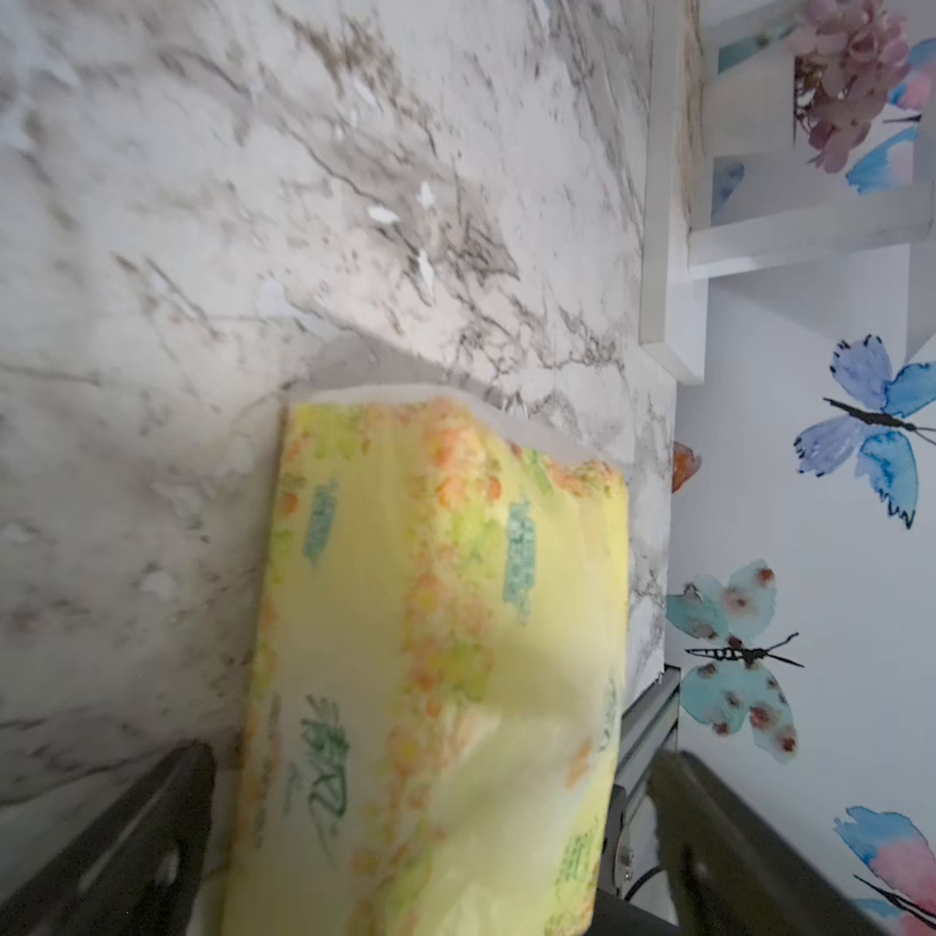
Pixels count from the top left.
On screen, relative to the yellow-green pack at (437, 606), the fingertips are lower.
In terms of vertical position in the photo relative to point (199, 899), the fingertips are further up.
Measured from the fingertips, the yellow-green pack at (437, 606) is 34 mm away.
